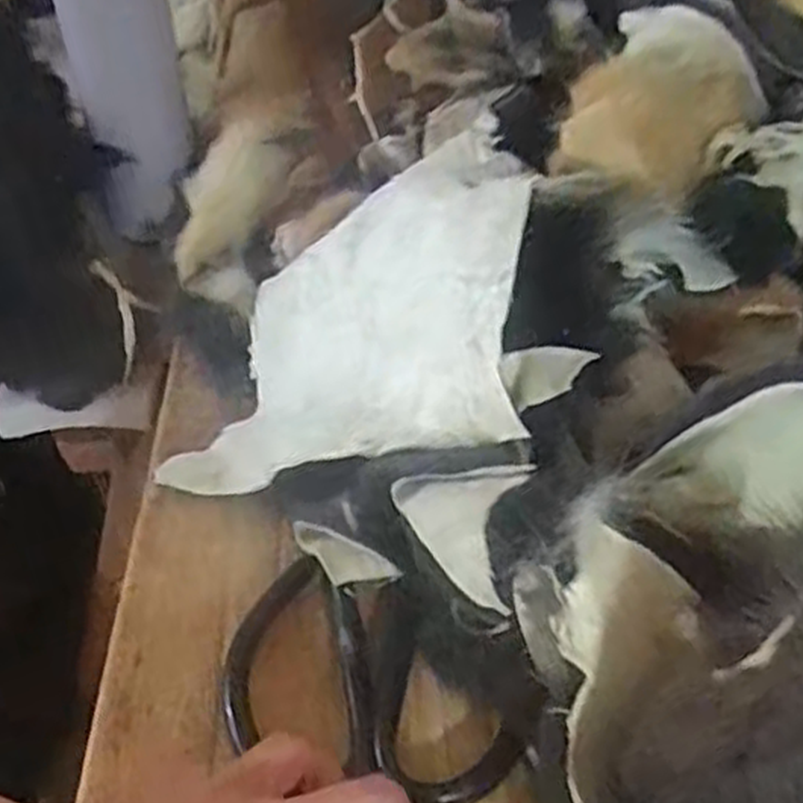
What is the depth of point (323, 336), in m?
0.381
